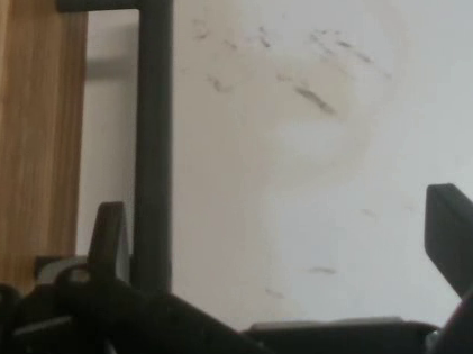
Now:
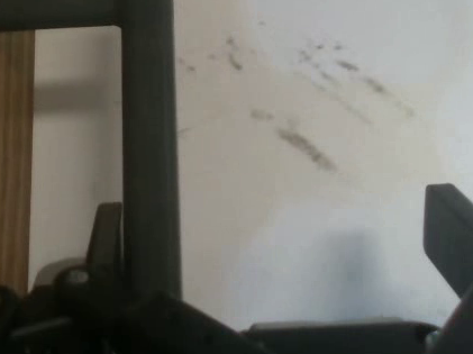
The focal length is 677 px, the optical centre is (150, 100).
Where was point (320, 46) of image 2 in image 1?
[325, 31]
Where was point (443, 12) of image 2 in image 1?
[411, 8]
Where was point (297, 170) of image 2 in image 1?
[307, 114]
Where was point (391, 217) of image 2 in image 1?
[373, 144]
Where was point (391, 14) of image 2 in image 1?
[375, 9]
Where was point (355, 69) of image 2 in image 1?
[349, 46]
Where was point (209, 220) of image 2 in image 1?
[246, 148]
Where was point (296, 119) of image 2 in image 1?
[307, 80]
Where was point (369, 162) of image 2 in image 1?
[358, 108]
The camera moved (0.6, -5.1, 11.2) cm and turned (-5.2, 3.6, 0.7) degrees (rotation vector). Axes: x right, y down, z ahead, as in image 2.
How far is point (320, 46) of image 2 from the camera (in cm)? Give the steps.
Same point in image 1: (325, 31)
Lens distortion: small
Without the rotation = (325, 31) rotated by (5.2, -3.6, -0.7) degrees = (281, -32)
Parallax in y = -32 − 46 = -78 px
Pixels from centre = -32 − 100 = -132 px
Depth = (focal length × move down − pixels from centre × move ahead) ÷ parallax = (677 × (-5.1) − (-132) × 11.2) ÷ (-78) = (-3452.7 − (-1478.4)) ÷ (-78) = -1974.3 ÷ (-78) = 25.3 cm
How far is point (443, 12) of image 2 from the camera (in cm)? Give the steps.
Same point in image 1: (411, 8)
Lens distortion: small
Without the rotation = (411, 8) rotated by (5.2, -3.6, -0.7) degrees = (366, -56)
Parallax in x = 366 − 443 = -77 px
Pixels from centre = 366 − 150 = 216 px
Depth = (focal length × move right − pixels from centre × move ahead) ÷ parallax = (677 × 0.6 − 216 × 11.2) ÷ (-77) = (406.2 − 2419.2) ÷ (-77) = -2013 ÷ (-77) = 26.1 cm
